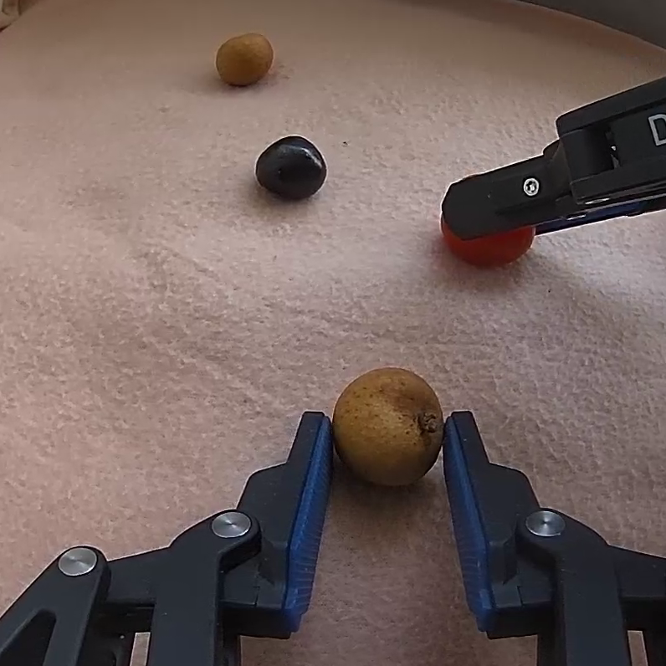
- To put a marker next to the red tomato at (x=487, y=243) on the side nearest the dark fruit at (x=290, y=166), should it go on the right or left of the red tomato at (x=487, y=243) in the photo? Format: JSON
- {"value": "left"}
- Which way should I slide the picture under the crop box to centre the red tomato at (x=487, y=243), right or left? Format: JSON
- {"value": "left"}
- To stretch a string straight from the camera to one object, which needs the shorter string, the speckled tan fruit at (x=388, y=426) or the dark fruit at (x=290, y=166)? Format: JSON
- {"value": "the speckled tan fruit"}
